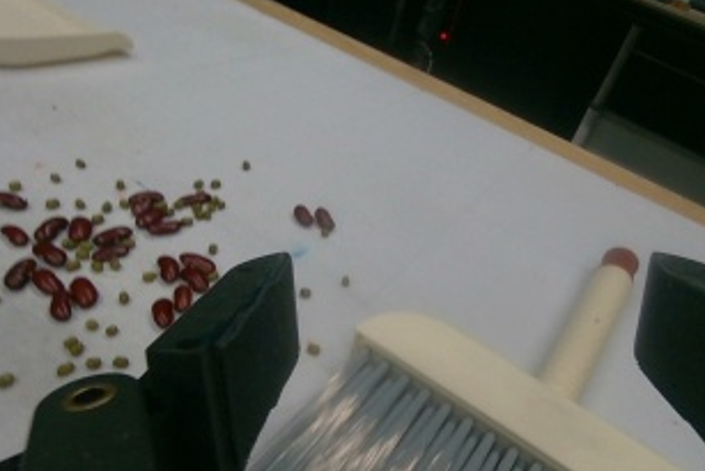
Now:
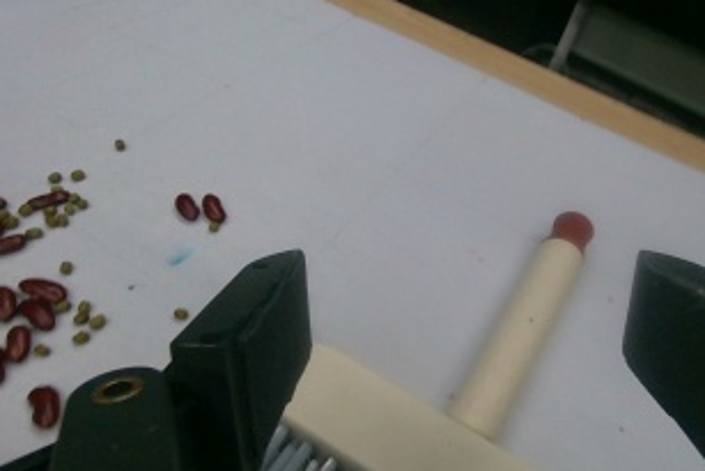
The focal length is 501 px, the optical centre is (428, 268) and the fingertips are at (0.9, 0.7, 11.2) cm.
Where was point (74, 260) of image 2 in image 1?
[218, 244]
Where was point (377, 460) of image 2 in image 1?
[481, 401]
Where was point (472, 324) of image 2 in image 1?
[544, 324]
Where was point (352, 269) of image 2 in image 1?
[438, 276]
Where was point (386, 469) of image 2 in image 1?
[487, 408]
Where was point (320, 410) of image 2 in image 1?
[425, 358]
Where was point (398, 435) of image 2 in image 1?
[497, 386]
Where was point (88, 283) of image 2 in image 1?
[230, 262]
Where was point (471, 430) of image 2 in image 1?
[559, 394]
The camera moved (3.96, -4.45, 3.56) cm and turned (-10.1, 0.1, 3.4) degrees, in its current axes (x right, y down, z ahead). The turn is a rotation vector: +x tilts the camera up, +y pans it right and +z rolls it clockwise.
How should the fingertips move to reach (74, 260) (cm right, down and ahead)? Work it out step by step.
Match in image 1: (218, 244)
Lens distortion: small
With the camera's turn undone = (218, 244) rotated by (10.1, -0.1, -3.4) degrees = (209, 167)
Disparity in x = 209 - 74 = 135 px
Pixels from centre = 209 - 428 = -219 px
Depth = (focal length * move right - pixels from centre * move ahead) / disparity = (501 * 3.96 - (-219) * 3.56) / 135 = (1983.96 - (-779.64)) / 135 = 2763.6 / 135 = 20.5 cm
Right of the camera: about -14.7 cm
Down from the camera: about -0.3 cm
Offset = (right, down, depth) - fingertips = (-14.7, -0.3, 20.5) - (0.9, 0.7, 11.2) = (-15.6, -1.0, 9.3) cm
Between the fingers? no
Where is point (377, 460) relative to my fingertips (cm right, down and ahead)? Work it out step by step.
Match in image 1: (481, 401)
Lens distortion: small
With the camera's turn undone = (481, 401) rotated by (10.1, -0.1, -3.4) degrees = (484, 307)
Disparity in y = 307 - 460 = -153 px
Pixels from centre = 307 - 268 = 39 px
Depth = (focal length * move down - pixels from centre * move ahead) / disparity = (501 * (-4.45) - 39 * 3.56) / (-153) = (-2229.45 - 138.84) / (-153) = -2368.29 / (-153) = 15.5 cm
Right of the camera = (x - centre x) * depth / focal length = (377 - 428) * 15.5 / 501 = -1.6 cm
Down from the camera = (y - centre y) * depth / focal length = (460 - 268) * 15.5 / 501 = 5.9 cm
Offset = (right, down, depth) - fingertips = (-1.6, 5.9, 15.5) - (0.9, 0.7, 11.2) = (-2.5, 5.2, 4.3) cm
Between the fingers? no
